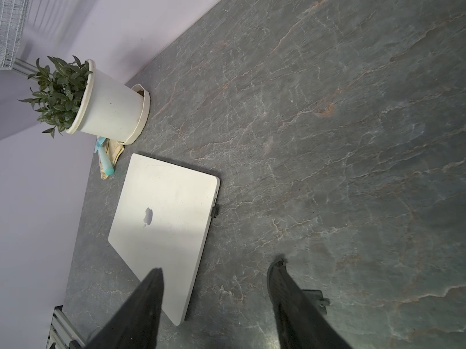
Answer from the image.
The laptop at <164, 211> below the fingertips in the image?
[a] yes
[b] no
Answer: [b]
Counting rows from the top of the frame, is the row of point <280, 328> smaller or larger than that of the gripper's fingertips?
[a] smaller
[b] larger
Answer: [b]
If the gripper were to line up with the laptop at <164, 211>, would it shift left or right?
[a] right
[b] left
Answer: [b]
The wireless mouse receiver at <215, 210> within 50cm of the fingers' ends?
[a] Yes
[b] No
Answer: [a]
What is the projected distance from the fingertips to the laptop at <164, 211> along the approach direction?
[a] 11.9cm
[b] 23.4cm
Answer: [b]
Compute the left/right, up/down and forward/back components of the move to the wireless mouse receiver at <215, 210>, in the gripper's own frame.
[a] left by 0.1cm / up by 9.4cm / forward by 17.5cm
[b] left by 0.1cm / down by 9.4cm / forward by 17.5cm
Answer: [b]
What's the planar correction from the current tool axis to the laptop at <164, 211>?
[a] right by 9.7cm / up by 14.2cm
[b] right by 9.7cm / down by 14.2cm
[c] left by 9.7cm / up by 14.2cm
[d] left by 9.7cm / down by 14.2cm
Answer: [d]
